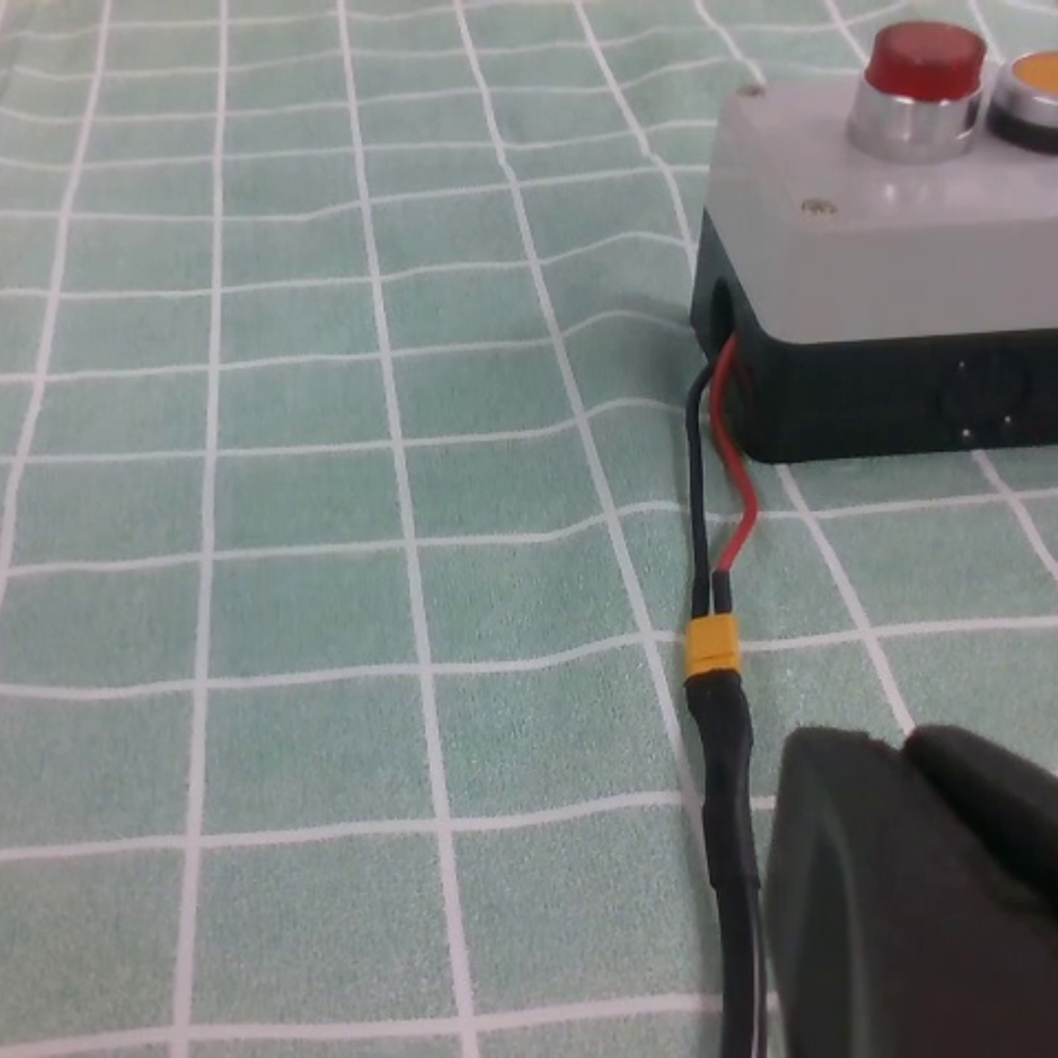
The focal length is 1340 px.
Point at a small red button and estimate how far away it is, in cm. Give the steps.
Location: (922, 60)
Edge pixels: (873, 51), (980, 71)
Size in the image = sqrt((980 - 873)**2 + (71 - 51)**2) = 109 px
Physical size ~ 2.2 cm
Distance = focal length * physical size / size in the image = 1340 * 2.2 / 109 = 27.0 cm
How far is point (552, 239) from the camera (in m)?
0.411
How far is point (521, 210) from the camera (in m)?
0.427
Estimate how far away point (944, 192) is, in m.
0.284
